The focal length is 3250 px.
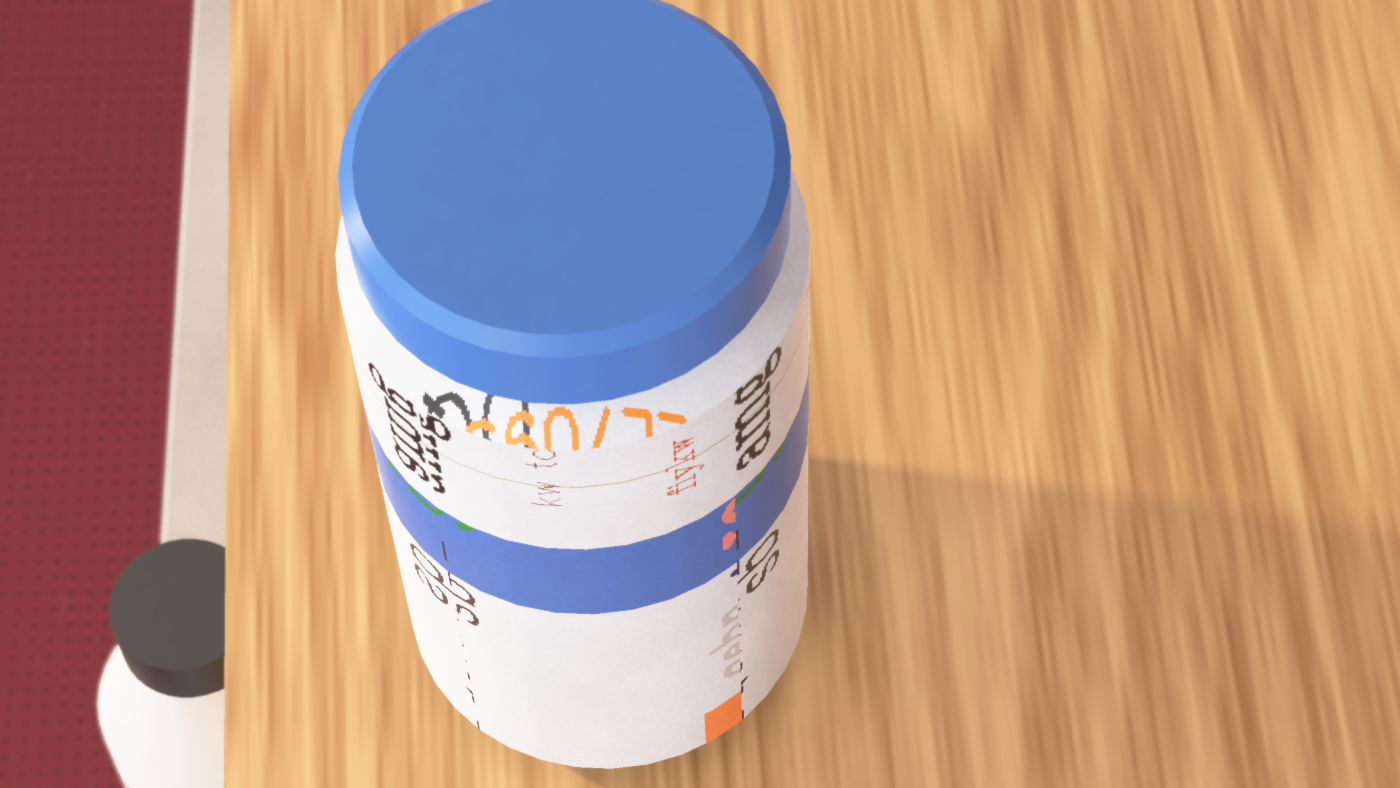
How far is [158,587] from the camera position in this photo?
26.02 inches

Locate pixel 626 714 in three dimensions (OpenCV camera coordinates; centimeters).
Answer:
(-1.1, 4.6, 47.0)

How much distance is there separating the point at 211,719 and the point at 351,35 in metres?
0.171

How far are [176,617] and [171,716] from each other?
0.081ft

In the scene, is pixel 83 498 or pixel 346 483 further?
pixel 83 498

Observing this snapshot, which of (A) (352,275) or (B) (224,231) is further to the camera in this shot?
(B) (224,231)

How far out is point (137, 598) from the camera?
0.660 meters

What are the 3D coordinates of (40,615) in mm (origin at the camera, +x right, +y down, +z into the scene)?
(-371, 125, 1826)

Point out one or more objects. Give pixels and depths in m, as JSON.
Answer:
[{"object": "jar", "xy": [585, 369], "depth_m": 0.393}]

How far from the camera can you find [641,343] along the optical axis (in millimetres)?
391

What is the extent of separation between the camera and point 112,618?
658 mm

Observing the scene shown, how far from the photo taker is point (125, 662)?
2.187 ft

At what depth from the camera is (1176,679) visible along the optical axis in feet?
1.632

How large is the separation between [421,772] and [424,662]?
0.019 m

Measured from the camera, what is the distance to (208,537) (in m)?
0.823

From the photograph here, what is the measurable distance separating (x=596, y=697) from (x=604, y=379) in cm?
8.3

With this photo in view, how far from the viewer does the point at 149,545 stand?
184.8 centimetres
